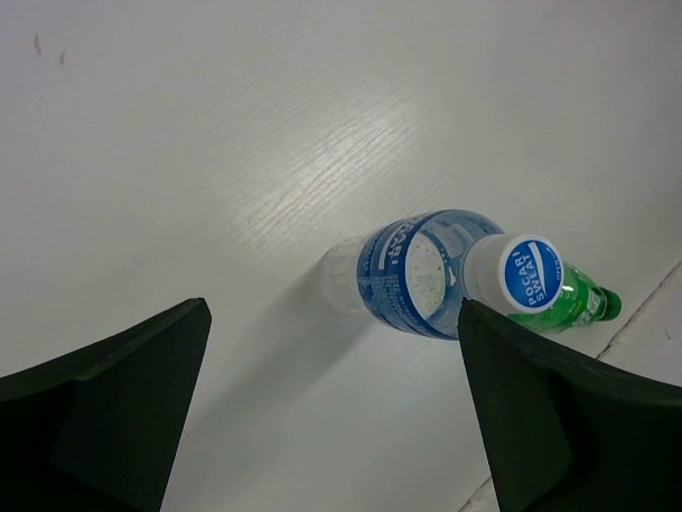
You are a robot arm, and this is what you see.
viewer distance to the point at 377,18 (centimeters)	37.0
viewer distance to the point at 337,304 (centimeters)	33.3
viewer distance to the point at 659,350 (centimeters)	43.7
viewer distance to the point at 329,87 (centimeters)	35.5
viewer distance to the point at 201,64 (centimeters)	32.7
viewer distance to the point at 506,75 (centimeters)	40.3
